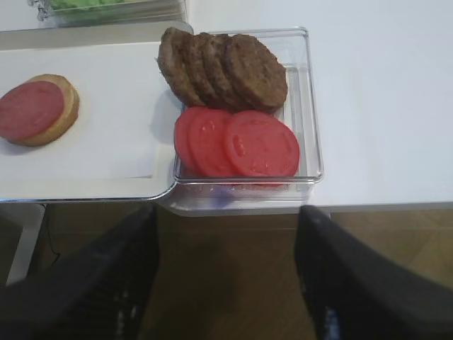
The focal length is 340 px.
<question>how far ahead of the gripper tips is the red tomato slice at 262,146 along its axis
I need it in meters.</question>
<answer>0.213</answer>
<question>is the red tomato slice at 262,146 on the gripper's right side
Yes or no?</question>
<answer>Yes.</answer>
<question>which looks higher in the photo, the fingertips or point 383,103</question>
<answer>Point 383,103.</answer>
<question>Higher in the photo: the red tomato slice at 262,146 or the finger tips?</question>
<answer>The red tomato slice at 262,146.</answer>
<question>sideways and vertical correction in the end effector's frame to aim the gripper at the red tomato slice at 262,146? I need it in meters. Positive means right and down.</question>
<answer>0.035, 0.045</answer>
